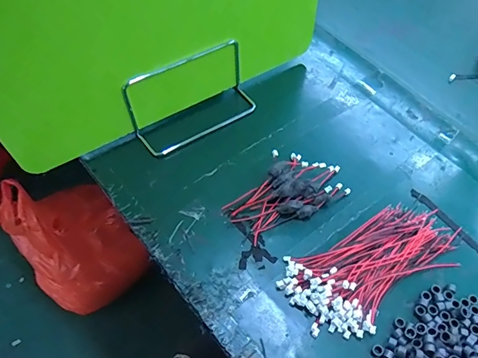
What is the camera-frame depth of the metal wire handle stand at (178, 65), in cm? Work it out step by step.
Opposite edges: (131, 123), (241, 82)
Real size across the line of sight ≈ 14.1 cm
Size in pixels = √((241 − 131)² + (123 − 82)²) = 117 px
Focal length ≈ 390 px
Depth = focal length × real size / size in pixels = 390 × 14.1 / 117 = 47.0 cm
